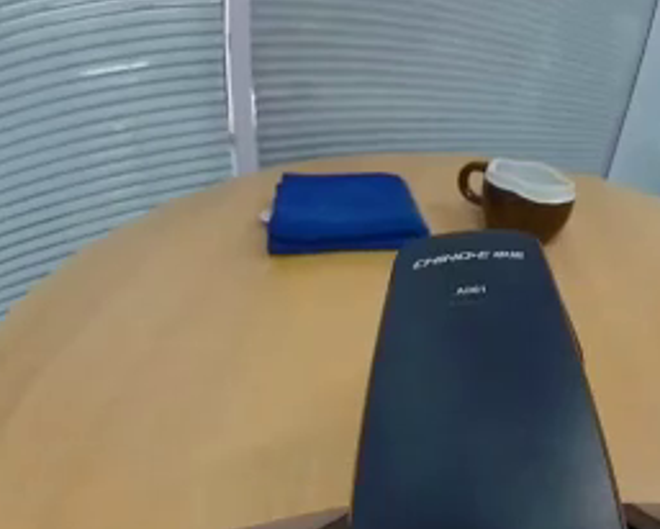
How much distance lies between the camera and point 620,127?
0.950 meters

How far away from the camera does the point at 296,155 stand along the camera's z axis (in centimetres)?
75.5

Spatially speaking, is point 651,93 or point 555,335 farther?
point 651,93

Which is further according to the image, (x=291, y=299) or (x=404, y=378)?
(x=291, y=299)

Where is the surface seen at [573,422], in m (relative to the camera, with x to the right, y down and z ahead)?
(0.051, 0.035, 0.068)

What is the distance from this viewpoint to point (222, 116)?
0.676 meters

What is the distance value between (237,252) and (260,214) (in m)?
0.081

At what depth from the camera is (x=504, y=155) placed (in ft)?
2.927

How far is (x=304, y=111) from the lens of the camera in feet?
2.353

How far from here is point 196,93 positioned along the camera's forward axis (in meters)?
0.644

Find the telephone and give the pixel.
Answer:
(471, 437)

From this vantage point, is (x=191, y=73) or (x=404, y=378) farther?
(x=191, y=73)

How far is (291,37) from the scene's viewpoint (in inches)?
25.48

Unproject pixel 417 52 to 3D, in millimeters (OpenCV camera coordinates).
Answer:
(143, -415, 714)

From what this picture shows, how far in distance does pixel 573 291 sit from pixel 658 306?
8.4cm

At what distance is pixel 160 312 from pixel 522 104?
0.882 meters

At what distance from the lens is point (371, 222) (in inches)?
14.08

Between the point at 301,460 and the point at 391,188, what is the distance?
0.310 meters
